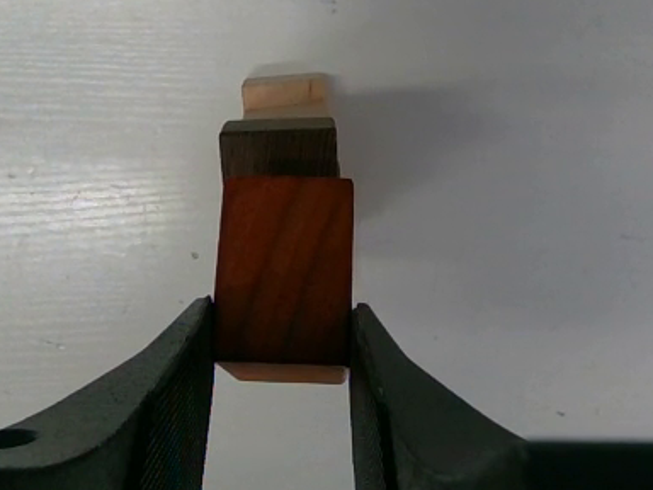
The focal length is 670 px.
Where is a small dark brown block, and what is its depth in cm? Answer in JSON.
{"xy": [255, 145], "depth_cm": 16.8}
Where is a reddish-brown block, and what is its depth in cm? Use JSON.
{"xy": [283, 295], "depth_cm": 14.0}
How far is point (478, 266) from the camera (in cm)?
27.9
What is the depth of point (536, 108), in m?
0.255
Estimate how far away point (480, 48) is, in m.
0.246
